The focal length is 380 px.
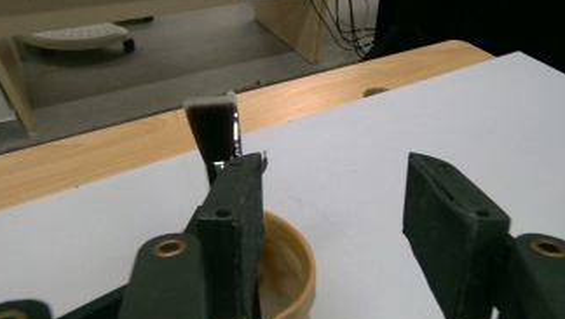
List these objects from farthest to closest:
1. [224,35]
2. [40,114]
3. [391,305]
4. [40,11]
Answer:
[224,35] > [40,114] > [40,11] > [391,305]

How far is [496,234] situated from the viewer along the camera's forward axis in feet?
0.229

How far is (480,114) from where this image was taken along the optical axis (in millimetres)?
419

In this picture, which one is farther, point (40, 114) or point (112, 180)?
point (40, 114)

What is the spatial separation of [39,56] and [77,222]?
68.15 inches

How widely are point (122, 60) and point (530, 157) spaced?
1.681 metres

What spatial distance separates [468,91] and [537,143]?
0.346 ft

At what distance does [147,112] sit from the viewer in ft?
4.639

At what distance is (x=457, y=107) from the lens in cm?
42.7

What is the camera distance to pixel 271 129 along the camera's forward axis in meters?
0.377

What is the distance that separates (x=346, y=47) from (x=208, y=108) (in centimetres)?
182.4

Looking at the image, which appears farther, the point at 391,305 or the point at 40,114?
the point at 40,114

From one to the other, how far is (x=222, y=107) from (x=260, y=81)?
4.891 ft

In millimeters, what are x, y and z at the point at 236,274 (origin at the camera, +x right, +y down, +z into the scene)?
(-9, 23, 76)

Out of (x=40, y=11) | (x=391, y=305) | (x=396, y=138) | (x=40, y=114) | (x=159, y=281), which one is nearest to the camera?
(x=159, y=281)

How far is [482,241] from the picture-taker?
0.230ft

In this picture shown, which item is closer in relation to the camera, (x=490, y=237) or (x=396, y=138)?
(x=490, y=237)

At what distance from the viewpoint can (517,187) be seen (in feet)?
1.092

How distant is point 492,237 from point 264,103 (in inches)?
15.35

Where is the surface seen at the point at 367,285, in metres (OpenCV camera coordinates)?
(0.058, 0.086, 0.256)

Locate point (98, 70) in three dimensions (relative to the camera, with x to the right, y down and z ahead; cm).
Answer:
(-77.1, -37.3, 161.0)

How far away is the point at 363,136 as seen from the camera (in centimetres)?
37.8

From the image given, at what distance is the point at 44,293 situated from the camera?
0.241 meters
